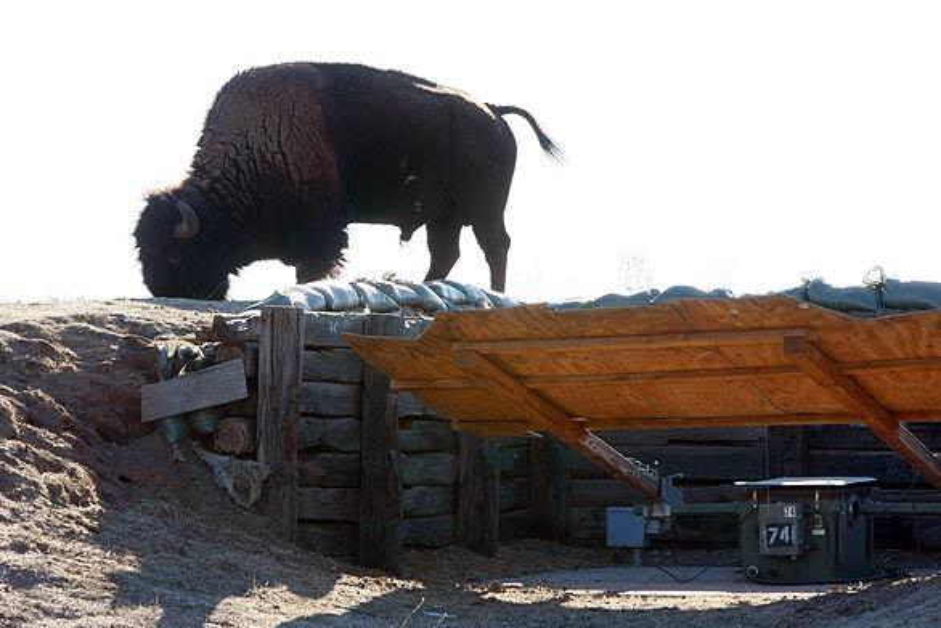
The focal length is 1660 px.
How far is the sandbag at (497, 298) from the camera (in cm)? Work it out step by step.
Edges: (483, 293), (518, 302)
Physical size ≈ 30.3 cm
Size in the image = √((518 − 483)² + (302 − 293)²) = 36 px
Depth = focal length × physical size ÷ size in the image = 1660 × 30.3 ÷ 36 = 1397.2 cm
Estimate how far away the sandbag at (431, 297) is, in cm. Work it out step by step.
Edges: (413, 283), (441, 311)
Physical size ≈ 30.5 cm
Size in the image = √((441 − 413)² + (311 − 283)²) = 40 px
Depth = focal length × physical size ÷ size in the image = 1660 × 30.5 ÷ 40 = 1265.8 cm
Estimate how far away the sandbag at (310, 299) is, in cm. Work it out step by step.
Edges: (289, 291), (326, 308)
Physical size ≈ 28.5 cm
Size in the image = √((326 − 289)² + (308 − 291)²) = 41 px
Depth = focal length × physical size ÷ size in the image = 1660 × 28.5 ÷ 41 = 1153.9 cm
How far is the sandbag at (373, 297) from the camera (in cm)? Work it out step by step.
Edges: (352, 283), (394, 312)
Physical size ≈ 37.7 cm
Size in the image = √((394 − 352)² + (312 − 283)²) = 51 px
Depth = focal length × physical size ÷ size in the image = 1660 × 37.7 ÷ 51 = 1227.1 cm
